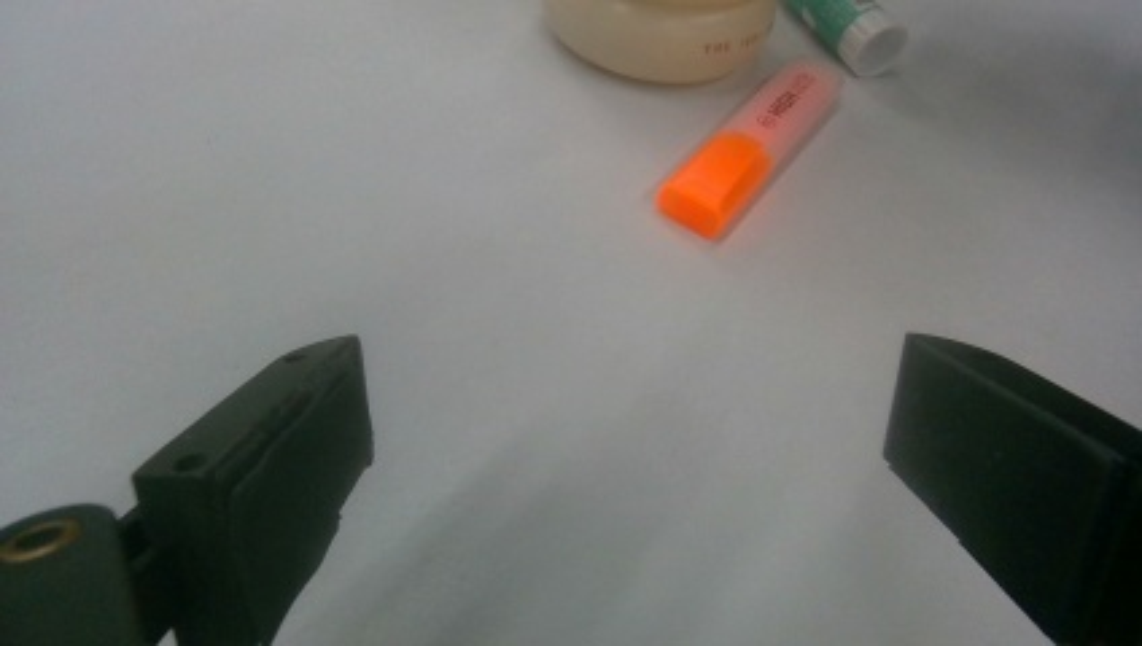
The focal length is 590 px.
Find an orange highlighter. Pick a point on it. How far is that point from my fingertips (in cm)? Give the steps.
Where the fingertips would meet: at (624, 356), depth ≈ 11.2 cm
Orange highlighter: at (707, 192), depth ≈ 18.6 cm
Ahead = object depth - fingertip depth = 18.6 - 11.2 = 7.4 cm
Right of the fingertips ≈ 3.4 cm
Down from the fingertips ≈ -4.8 cm
Straight-line distance = √(ahead² + right² + down²) = √(7.4² + 3.4² + (-4.8)²) = 9.5 cm
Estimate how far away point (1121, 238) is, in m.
0.216
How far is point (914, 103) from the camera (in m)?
0.260
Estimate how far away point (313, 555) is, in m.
0.073
